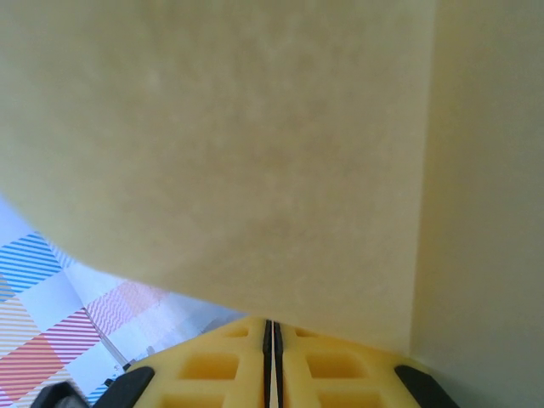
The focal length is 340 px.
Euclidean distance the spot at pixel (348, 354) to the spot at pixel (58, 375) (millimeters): 738
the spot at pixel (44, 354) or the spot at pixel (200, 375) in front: spot at pixel (200, 375)
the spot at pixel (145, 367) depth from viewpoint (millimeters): 63
